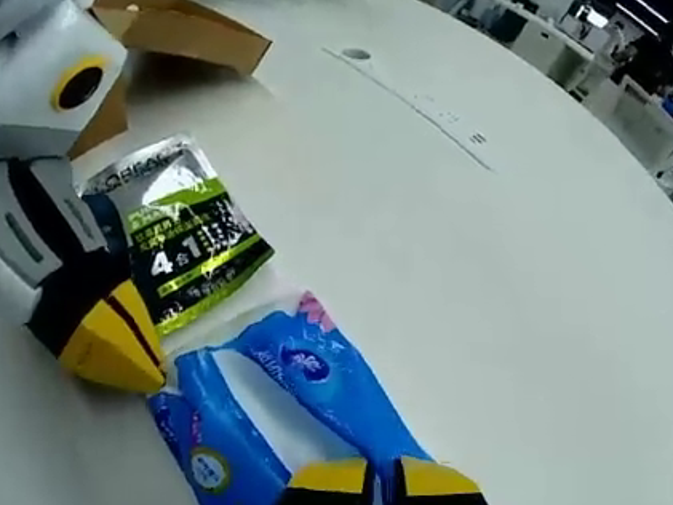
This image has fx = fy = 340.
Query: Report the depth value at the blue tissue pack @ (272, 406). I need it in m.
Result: 0.113
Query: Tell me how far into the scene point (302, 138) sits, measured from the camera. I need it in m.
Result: 0.282
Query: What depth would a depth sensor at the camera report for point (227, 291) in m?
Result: 0.185
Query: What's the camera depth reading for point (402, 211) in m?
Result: 0.252
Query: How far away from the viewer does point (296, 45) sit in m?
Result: 0.407
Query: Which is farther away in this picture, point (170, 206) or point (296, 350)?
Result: point (170, 206)
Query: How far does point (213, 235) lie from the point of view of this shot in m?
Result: 0.206
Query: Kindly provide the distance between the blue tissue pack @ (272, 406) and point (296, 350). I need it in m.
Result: 0.024
